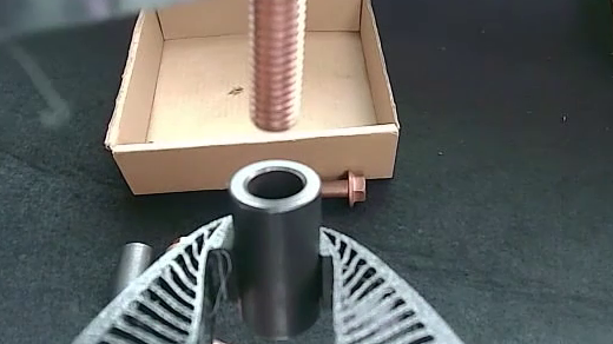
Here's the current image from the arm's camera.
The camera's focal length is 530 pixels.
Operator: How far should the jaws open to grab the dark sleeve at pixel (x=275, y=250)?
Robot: Approximately 1.9 centimeters
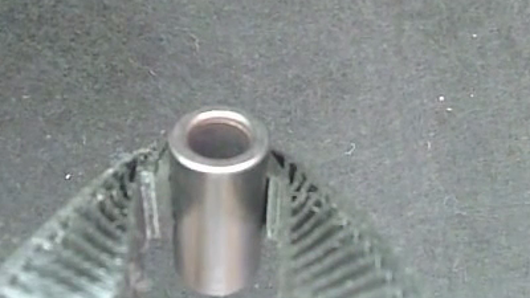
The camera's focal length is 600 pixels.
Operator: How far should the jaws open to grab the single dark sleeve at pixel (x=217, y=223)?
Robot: Approximately 1.9 centimeters
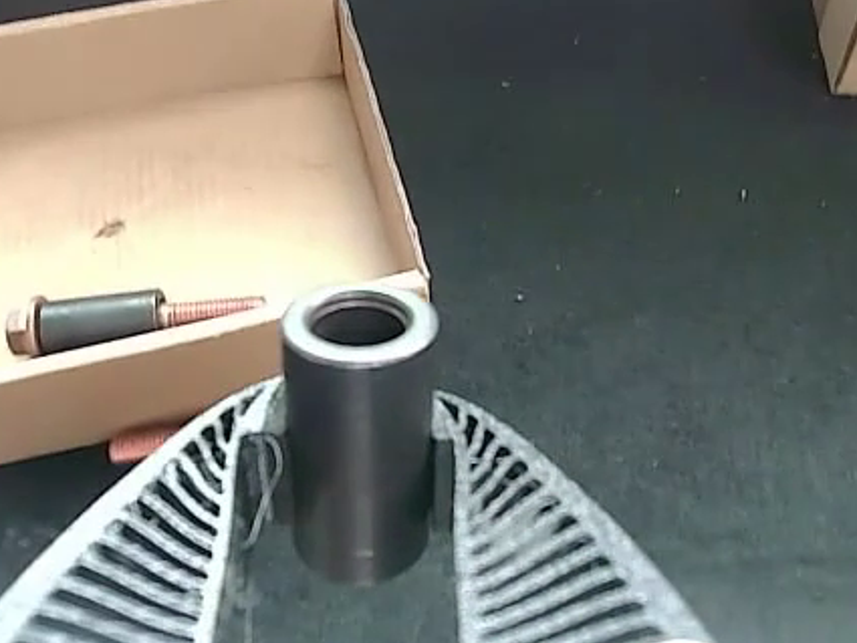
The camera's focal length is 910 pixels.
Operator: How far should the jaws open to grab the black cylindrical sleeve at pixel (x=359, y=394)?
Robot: Approximately 1.8 centimeters
